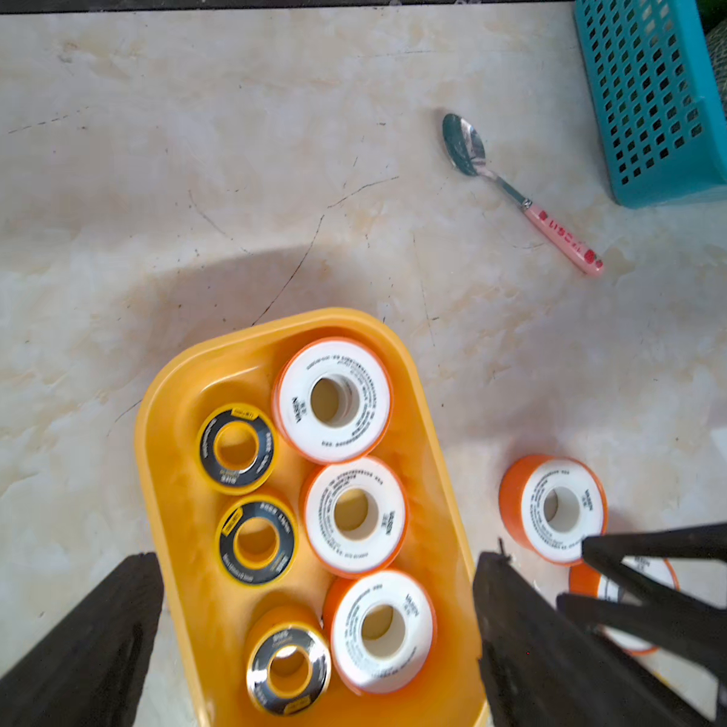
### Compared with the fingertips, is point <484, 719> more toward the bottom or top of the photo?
Point <484, 719> is closer to the bottom edge than the fingertips.

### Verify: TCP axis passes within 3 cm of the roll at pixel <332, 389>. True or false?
false

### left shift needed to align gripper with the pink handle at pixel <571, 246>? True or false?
false

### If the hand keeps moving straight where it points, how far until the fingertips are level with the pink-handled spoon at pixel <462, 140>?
294 mm.

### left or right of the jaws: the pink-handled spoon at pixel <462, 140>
Right, that's it.

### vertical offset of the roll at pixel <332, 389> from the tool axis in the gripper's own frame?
You'd move 54 mm down.

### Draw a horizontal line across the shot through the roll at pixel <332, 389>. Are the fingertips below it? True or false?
True.

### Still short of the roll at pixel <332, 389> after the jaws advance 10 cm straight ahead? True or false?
true

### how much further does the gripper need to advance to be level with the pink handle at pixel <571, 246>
It's 267 mm.

